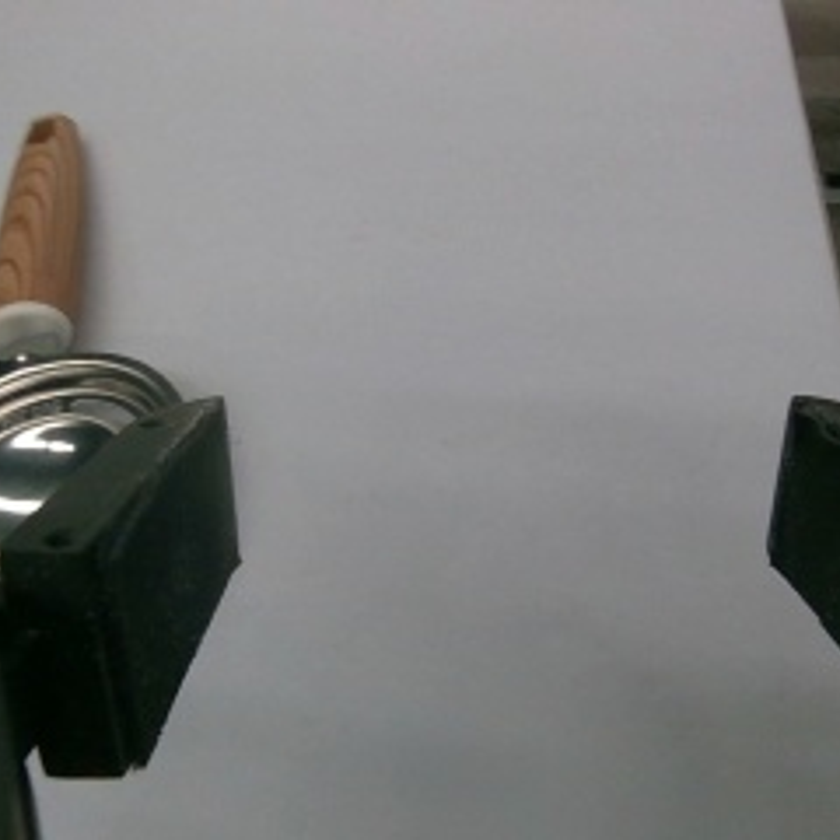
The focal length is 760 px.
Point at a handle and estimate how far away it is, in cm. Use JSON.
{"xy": [33, 306], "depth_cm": 17.7}
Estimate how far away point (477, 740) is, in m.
0.124
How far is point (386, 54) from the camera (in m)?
0.279
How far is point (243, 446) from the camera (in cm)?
16.8
